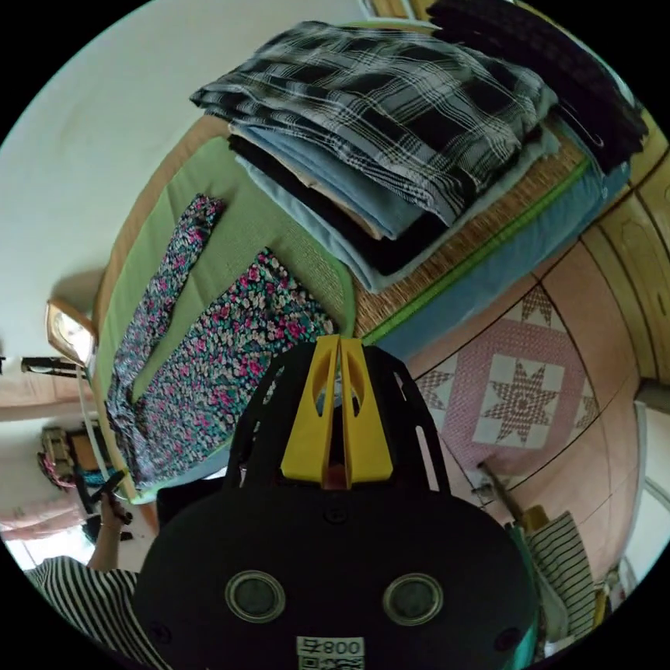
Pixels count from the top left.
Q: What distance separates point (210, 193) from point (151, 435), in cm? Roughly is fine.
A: roughly 53 centimeters
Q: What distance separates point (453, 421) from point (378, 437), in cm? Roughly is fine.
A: roughly 65 centimeters
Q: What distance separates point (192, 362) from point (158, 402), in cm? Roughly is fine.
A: roughly 17 centimeters
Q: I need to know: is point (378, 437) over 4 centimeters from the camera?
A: yes
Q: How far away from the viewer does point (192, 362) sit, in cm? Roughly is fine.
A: roughly 30 centimeters
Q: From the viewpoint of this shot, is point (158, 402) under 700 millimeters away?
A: yes
